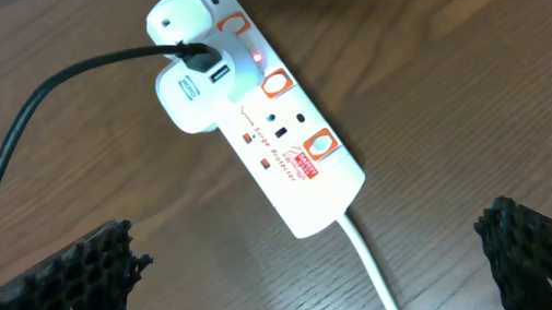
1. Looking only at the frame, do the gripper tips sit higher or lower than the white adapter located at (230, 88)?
lower
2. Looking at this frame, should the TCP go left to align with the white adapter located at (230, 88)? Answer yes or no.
yes
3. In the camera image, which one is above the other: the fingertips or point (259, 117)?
point (259, 117)
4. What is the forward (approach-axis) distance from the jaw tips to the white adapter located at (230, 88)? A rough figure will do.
14 centimeters
